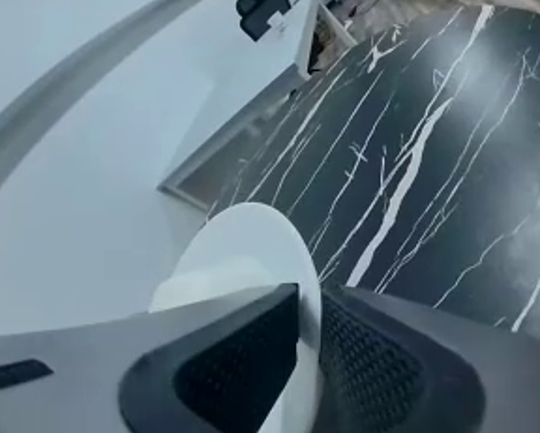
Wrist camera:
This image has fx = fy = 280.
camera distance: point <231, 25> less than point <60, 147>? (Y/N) N.
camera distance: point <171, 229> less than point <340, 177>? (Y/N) N.
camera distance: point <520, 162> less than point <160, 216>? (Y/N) Y.
